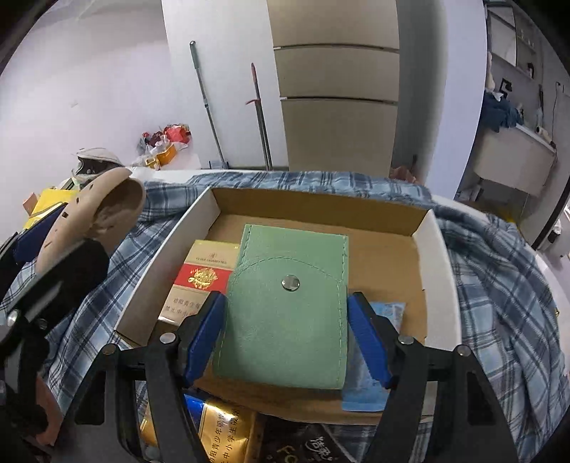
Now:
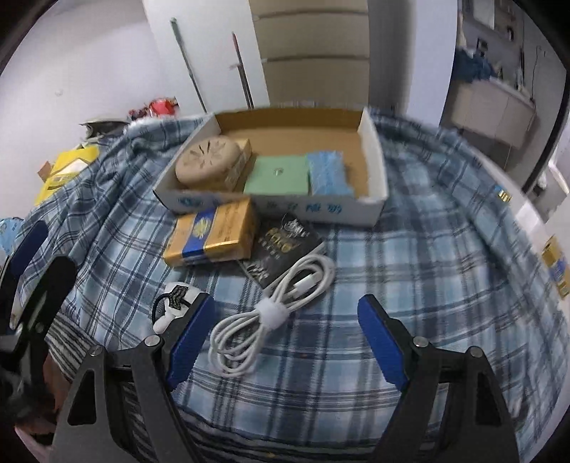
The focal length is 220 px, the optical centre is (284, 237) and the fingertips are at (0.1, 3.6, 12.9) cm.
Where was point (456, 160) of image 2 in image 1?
[527, 291]
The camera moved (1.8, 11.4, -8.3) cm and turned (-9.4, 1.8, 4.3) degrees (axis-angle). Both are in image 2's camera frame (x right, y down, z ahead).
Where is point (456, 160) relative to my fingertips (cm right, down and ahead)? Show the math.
Same point in image 1: (527, 291)
Lens distortion: too large to triangulate
Depth by eye ≈ 20.0 cm
Right of the camera ≈ 21.9 cm
Down from the camera ≈ -9.7 cm
Offset = (right, down, depth) − fingertips = (21.9, -9.7, 20.0) − (0.1, 3.6, 12.9) = (21.8, -13.3, 7.1) cm
Would the fingertips close on that exact spot? no
